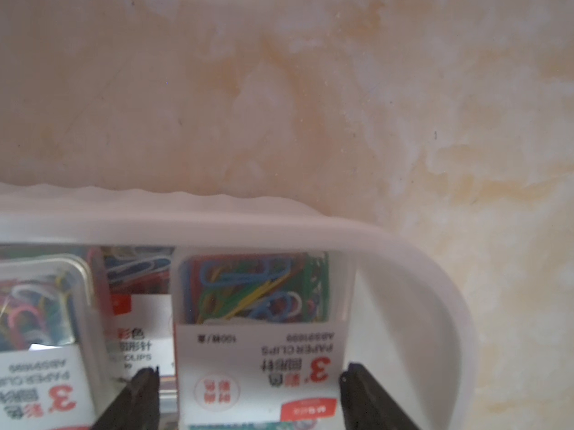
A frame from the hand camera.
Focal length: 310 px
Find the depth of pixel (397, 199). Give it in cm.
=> The depth is 15 cm.
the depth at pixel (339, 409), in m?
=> Approximately 0.10 m.
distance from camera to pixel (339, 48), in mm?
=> Around 123 mm.
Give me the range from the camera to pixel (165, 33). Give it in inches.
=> Roughly 4 in.
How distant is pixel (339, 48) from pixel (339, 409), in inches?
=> Around 5 in, point to point.
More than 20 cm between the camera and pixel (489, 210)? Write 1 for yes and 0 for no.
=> 0
